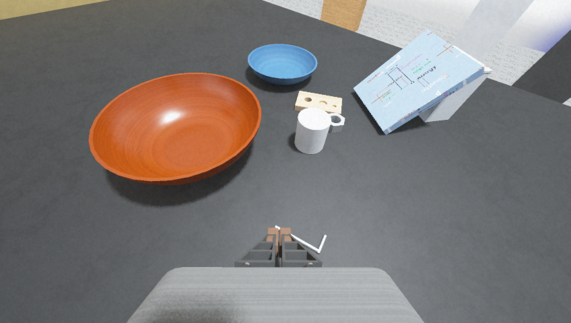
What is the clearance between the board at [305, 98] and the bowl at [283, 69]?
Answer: Around 1.5 cm
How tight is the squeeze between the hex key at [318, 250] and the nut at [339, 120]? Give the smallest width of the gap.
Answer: Around 14.6 cm
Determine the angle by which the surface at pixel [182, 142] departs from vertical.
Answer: Around 90°
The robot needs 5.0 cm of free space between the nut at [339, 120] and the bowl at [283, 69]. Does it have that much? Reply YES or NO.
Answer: YES
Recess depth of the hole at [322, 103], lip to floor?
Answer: Around 0.4 cm
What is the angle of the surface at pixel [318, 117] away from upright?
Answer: Around 90°
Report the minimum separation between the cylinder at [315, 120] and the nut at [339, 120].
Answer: Around 2.0 cm
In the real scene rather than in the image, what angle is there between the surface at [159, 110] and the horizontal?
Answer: Around 47°
